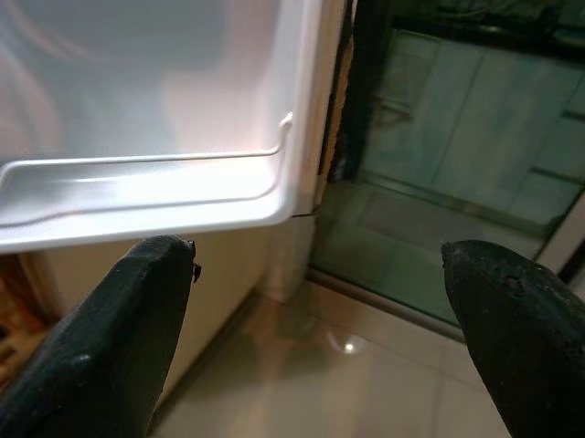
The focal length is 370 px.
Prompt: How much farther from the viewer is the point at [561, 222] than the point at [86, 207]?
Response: By about 66.0cm.

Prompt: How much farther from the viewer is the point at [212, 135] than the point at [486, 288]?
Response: By about 21.6cm.

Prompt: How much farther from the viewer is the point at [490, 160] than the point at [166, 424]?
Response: By about 16.0cm.

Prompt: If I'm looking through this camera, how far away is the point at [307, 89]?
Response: Around 26.8cm.

